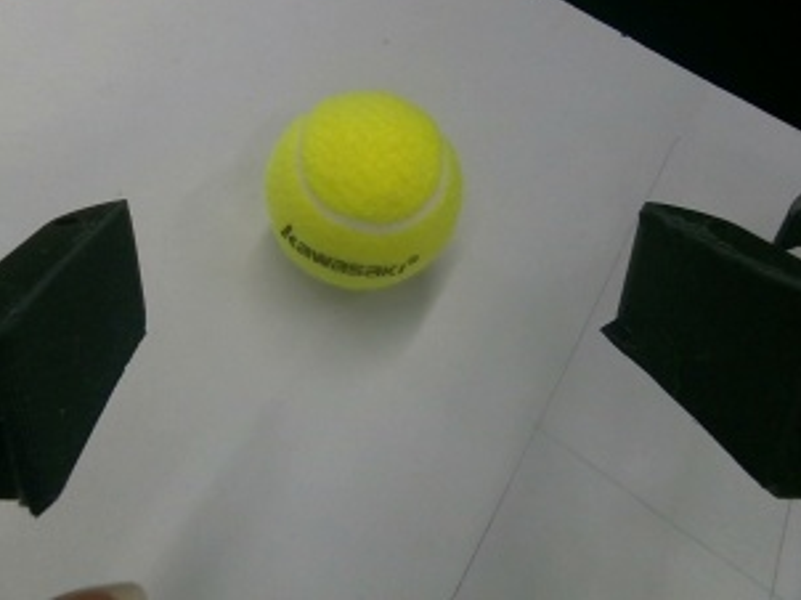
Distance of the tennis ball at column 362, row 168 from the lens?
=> 17.0 cm
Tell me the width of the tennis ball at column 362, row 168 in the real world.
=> 6.3 cm
